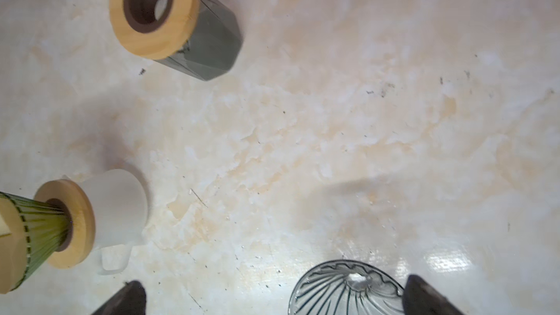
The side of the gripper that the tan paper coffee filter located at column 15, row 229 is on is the left.
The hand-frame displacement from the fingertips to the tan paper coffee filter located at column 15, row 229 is 23.9 cm left, 9.2 cm down and 12.6 cm forward.
